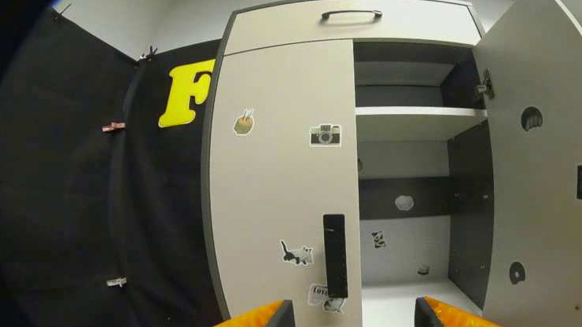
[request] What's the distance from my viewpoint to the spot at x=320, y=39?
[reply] Its depth is about 42.1 centimeters.
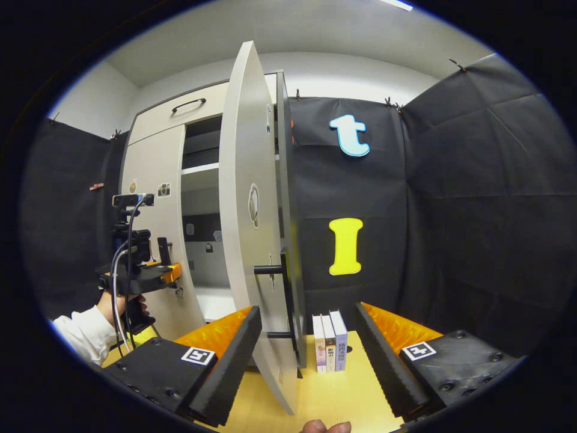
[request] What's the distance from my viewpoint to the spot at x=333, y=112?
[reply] Its depth is about 84.3 centimeters.
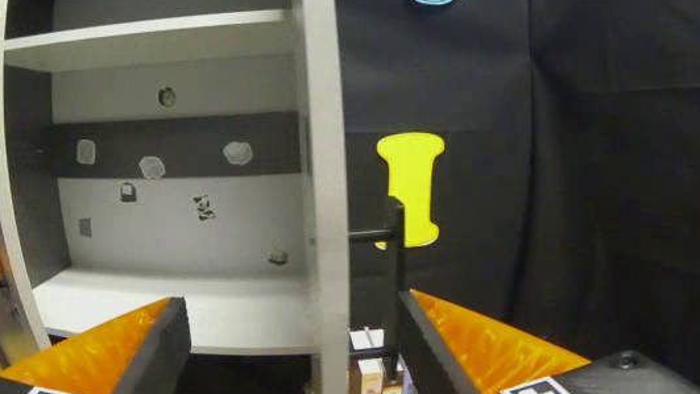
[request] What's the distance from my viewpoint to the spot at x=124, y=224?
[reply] Its depth is about 71.5 centimeters.
